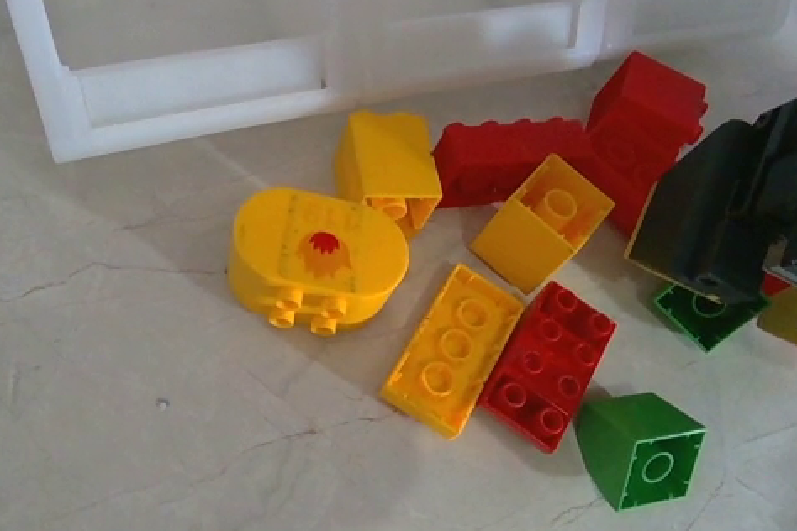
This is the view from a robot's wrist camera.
Judging by the image, which way, down or up, should the green cube near 641,447 go to reach the flat yellow brick near 454,350?
Answer: Up
In the photo, is the green cube near 641,447 right or left of the flat yellow brick near 454,350?
Answer: Right
Toward the red studded brick near 548,363 in the image: is the green cube near 641,447 moved up or down?
Answer: Up
In the robot's view, is the flat yellow brick near 454,350 wider than 5 centimeters?
Answer: Nope
